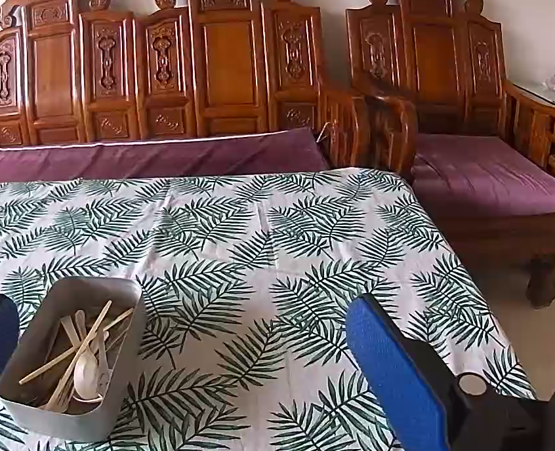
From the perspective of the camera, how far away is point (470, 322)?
49.7cm

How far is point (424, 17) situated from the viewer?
53.25 inches

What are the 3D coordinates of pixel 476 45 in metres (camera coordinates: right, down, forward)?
(0.852, -0.681, 1.388)

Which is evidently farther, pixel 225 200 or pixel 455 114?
pixel 455 114

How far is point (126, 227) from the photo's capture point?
68.2 cm

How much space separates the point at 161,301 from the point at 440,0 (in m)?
1.50

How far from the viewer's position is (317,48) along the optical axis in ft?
4.54

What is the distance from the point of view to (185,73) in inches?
54.28

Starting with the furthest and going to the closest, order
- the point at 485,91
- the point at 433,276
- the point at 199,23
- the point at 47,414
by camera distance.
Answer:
the point at 485,91 → the point at 199,23 → the point at 433,276 → the point at 47,414

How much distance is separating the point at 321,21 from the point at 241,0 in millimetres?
305

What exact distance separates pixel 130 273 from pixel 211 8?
1.14m

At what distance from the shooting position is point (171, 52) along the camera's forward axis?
4.444ft

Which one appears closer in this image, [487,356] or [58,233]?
[487,356]

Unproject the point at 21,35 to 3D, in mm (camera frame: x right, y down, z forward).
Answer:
(-1013, -776, 1268)

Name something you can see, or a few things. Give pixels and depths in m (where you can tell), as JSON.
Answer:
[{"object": "grey metal tin", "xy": [27, 337]}, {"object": "leaf-print cloth", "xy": [250, 242], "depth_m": 0.656}]

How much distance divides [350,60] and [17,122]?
1.37 meters

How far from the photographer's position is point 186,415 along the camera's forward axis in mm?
374

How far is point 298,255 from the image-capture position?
627 millimetres
